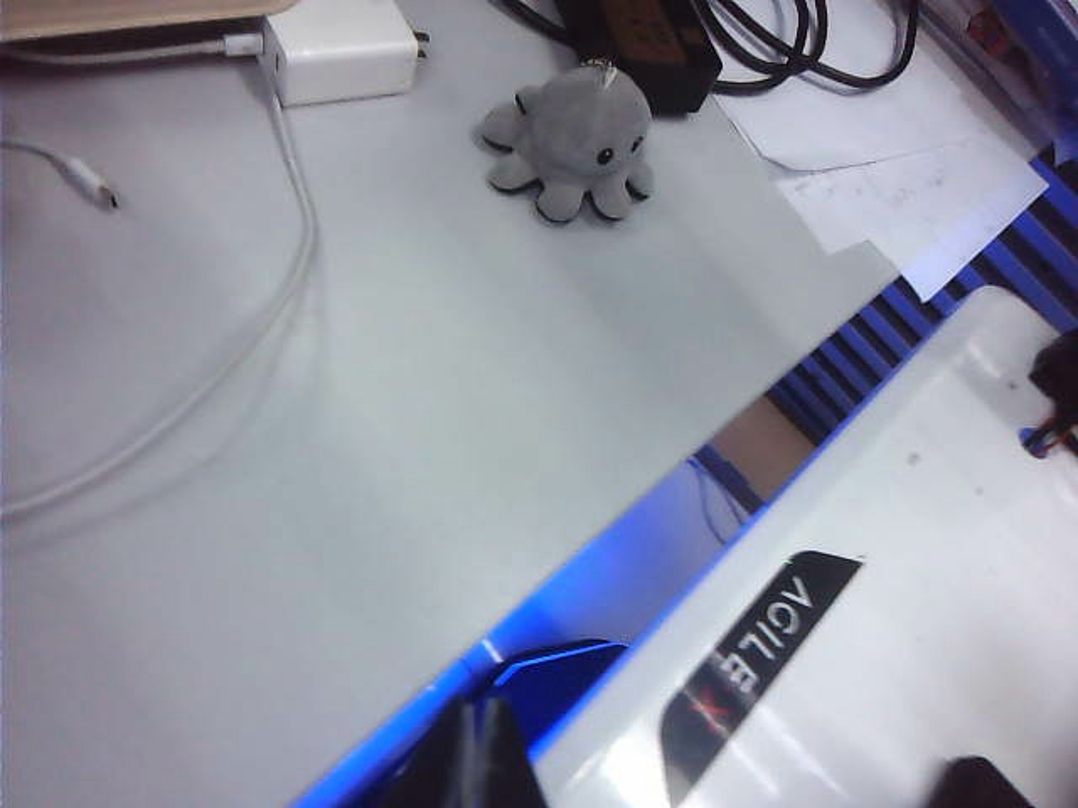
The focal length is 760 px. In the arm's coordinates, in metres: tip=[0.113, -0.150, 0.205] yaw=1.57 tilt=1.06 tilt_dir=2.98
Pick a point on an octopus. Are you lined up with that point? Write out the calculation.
Octopus: at (570, 127)
Going straight down, the gripper lands at: (359, 802)
Error right in the picture ≈ 0.055 m
Error up in the picture ≈ 0.292 m
Picture right, in the arm's axes = (cos(yaw), sin(yaw)) = (cos(1.57), sin(1.57)) = (0.001, 1.000)
Picture up, in the arm's axes = (-sin(yaw), cos(yaw)) = (-1.000, 0.001)
Move = error right * picture right + error up * picture up = 0.055 * (0.001, 1.000) + 0.292 * (-1.000, 0.001) = (-0.292, 0.055) m
Goal = tip + move = (0.113, -0.150) + (-0.292, 0.055) = (-0.179, -0.095) m
Distance to move = sqrt((-0.292)^2 + 0.055^2) = 0.297 m
Lined up (within 0.02 m)? 0.297 >= 0.02, so no
